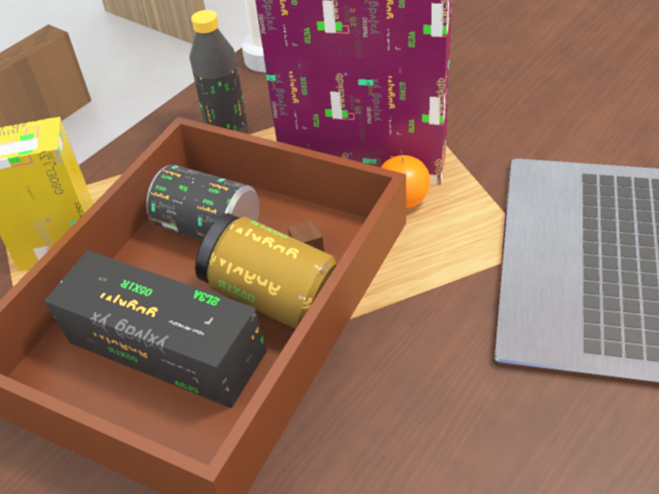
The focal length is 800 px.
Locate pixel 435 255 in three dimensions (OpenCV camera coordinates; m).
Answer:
(0.117, 0.009, 0.883)

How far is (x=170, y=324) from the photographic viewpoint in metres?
0.74

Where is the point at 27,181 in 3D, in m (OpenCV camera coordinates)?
(-0.316, -0.069, 0.829)

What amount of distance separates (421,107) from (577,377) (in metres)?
0.34

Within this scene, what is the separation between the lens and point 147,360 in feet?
2.51

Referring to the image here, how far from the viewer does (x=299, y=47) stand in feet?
2.83

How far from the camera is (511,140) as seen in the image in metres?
1.01

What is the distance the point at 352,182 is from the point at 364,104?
8.9 centimetres

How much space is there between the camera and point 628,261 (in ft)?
2.75

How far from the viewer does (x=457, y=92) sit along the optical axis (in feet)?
3.59

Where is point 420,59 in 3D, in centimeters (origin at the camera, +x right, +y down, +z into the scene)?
(9.5, -19.7, 84.5)

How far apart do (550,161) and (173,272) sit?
0.46 metres

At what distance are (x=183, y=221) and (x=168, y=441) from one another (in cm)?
25.5

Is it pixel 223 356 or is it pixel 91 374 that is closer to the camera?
pixel 223 356

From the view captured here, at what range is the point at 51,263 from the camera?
2.683 feet

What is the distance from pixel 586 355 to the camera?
761 millimetres

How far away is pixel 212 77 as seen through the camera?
0.98m

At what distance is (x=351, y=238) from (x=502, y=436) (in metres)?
0.29

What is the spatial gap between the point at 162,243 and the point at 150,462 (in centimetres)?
32.4
